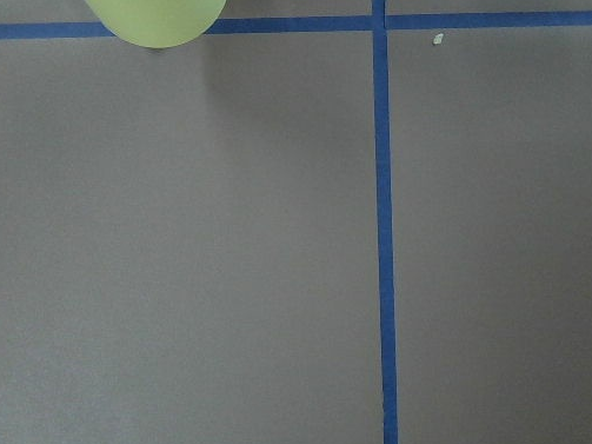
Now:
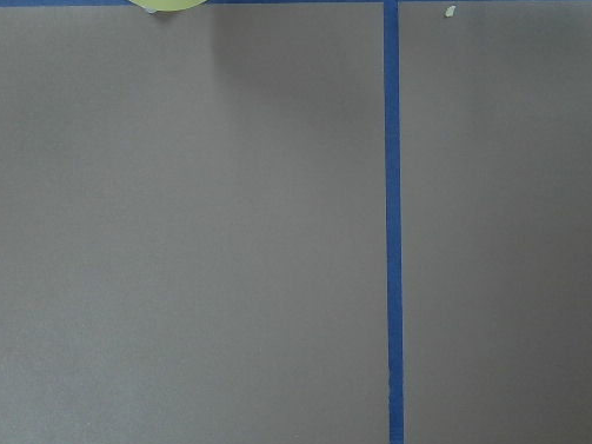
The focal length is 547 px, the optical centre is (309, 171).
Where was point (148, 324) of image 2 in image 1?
[144, 350]
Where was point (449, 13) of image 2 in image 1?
[437, 41]
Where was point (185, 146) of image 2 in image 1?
[179, 174]
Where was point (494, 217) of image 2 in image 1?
[485, 240]
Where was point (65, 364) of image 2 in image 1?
[62, 391]
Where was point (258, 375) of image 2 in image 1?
[253, 399]
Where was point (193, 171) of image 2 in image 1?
[187, 199]
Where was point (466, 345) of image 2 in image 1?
[459, 367]
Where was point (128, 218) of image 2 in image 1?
[123, 246]
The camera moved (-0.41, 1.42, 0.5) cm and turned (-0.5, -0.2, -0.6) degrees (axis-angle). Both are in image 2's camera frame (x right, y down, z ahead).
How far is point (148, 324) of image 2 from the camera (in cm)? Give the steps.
Match in image 1: (144, 350)
Lens distortion: small
With the camera's turn undone = (144, 350) rotated by (0.5, 0.2, 0.6) degrees = (145, 343)
Shift in y = 343 − 324 = 19 px
Pixels from centre = 343 − 171 = 172 px
Depth = (focal length × move down − pixels from centre × move ahead) ÷ shift = (547 × 1.42 − 172 × 0.5) ÷ 19 = (776.74 − 86) ÷ 19 = 690.74 ÷ 19 = 36.4 cm
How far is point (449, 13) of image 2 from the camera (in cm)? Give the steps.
Match in image 1: (437, 41)
Lens distortion: small
With the camera's turn undone = (437, 41) rotated by (0.5, 0.2, 0.6) degrees = (441, 37)
Shift in y = 37 − 13 = 24 px
Pixels from centre = 37 − 171 = -134 px
Depth = (focal length × move down − pixels from centre × move ahead) ÷ shift = (547 × 1.42 − (-134) × 0.5) ÷ 24 = (776.74 − (-67)) ÷ 24 = 843.74 ÷ 24 = 35.2 cm
